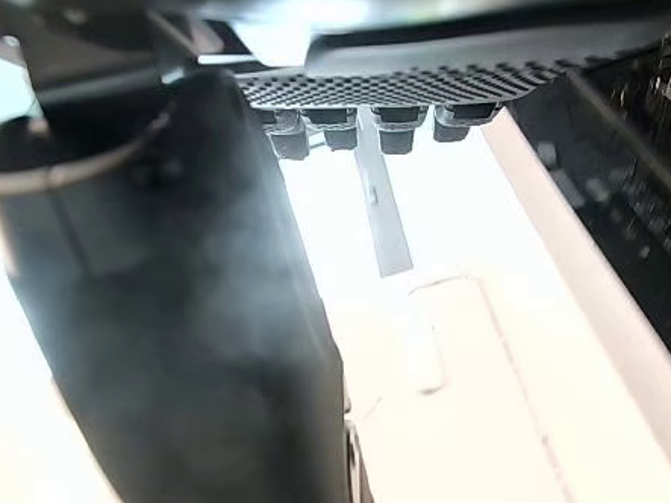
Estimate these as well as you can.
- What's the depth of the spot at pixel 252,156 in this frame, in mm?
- 59 mm
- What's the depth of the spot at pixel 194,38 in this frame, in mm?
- 53 mm
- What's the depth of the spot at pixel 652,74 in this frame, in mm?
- 559 mm
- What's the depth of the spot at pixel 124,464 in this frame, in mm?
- 61 mm
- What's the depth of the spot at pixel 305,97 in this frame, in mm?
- 95 mm
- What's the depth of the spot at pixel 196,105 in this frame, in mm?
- 53 mm
